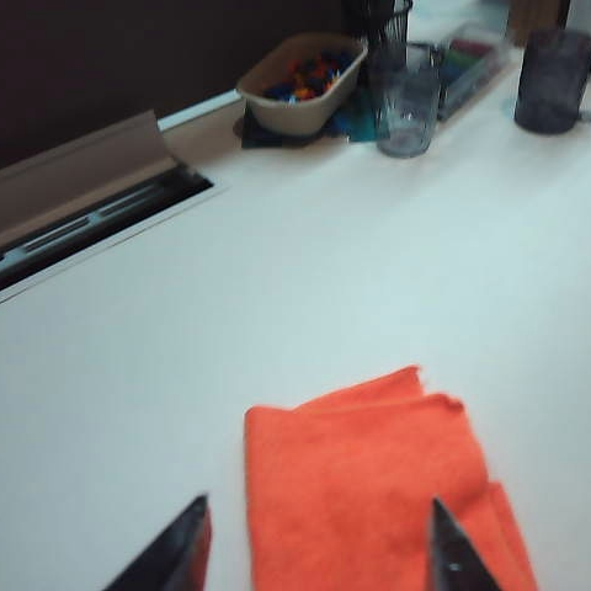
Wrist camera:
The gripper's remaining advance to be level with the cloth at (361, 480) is 187 mm.
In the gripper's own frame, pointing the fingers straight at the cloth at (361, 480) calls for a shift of 1 mm to the right and 192 mm down.
